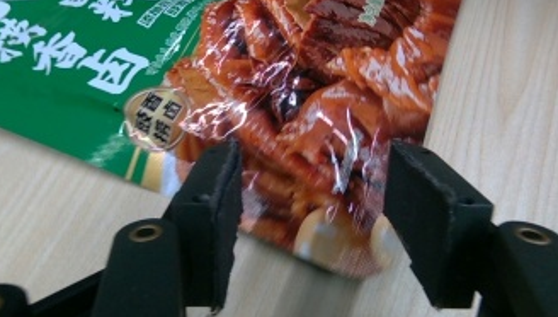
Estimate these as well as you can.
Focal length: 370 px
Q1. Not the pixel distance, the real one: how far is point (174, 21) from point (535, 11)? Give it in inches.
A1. Measured in 3D, the distance from point (174, 21) to point (535, 11) is 6.6 inches.

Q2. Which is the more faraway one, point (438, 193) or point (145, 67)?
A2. Ranking point (438, 193) and point (145, 67) by depth, the farther comes out as point (145, 67).

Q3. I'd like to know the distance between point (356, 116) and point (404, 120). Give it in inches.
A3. The vector from point (356, 116) to point (404, 120) has a length of 0.8 inches.

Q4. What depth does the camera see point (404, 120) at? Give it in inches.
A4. The camera sees point (404, 120) at a depth of 5.6 inches.

